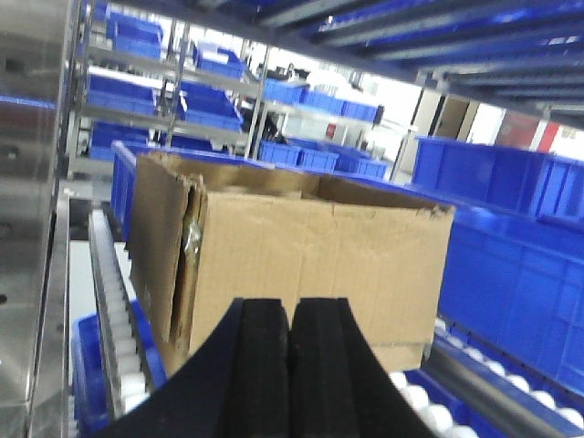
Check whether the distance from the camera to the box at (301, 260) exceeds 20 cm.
Yep.
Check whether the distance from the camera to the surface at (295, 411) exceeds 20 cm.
Nope.
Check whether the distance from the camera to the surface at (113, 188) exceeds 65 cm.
Yep.
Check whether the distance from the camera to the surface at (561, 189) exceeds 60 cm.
Yep.
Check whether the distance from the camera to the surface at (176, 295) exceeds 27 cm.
Yep.
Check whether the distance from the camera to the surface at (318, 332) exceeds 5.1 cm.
Yep.
